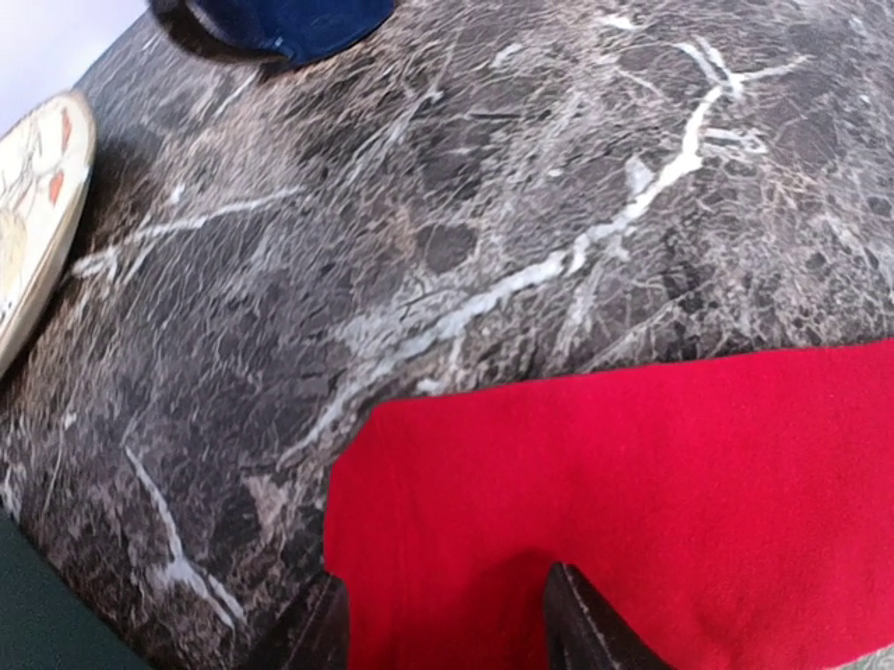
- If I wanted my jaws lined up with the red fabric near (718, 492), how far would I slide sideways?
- Around 2.4 inches to the right.
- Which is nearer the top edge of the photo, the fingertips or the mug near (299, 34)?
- The mug near (299, 34) is closer to the top edge than the fingertips.
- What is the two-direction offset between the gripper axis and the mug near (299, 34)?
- 2.1 inches to the left and 5.0 inches up should do it.
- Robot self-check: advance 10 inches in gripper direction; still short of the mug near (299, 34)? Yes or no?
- No.
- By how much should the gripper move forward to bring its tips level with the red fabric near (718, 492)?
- 0.2 inches forward.
